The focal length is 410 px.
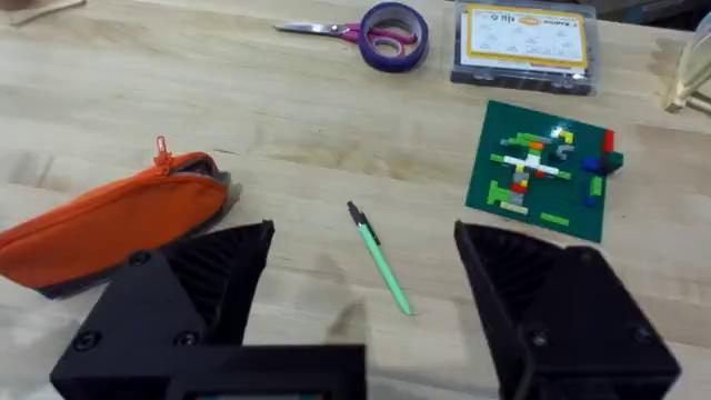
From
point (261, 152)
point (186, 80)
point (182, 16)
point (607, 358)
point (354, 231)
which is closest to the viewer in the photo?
point (607, 358)

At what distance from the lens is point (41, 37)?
1.975 ft

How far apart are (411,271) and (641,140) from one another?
35.4 centimetres

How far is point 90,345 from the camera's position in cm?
10.7

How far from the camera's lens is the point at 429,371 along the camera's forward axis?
1.384 feet

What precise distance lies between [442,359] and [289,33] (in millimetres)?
486

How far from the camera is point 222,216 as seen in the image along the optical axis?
48.9cm

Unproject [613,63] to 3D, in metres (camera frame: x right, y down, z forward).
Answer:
(0.362, -0.186, 0.579)

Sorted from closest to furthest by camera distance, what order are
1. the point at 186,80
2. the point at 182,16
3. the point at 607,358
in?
the point at 607,358 < the point at 186,80 < the point at 182,16

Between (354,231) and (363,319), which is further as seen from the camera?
(354,231)

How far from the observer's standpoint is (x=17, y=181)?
0.51 m

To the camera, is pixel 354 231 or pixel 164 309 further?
pixel 354 231

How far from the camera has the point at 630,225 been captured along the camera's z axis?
0.48 meters

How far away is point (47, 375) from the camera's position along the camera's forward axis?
420 millimetres

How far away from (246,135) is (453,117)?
0.906 feet

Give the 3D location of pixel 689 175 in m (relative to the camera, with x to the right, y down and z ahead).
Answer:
(0.414, -0.024, 0.510)

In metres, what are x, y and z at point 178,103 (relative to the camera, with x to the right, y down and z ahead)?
(-0.248, -0.123, 0.554)

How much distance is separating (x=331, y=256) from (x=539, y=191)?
263mm

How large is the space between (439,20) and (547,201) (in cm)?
31.5

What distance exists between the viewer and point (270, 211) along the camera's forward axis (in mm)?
492

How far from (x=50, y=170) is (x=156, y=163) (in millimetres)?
206

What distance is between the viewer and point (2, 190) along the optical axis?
0.50 m
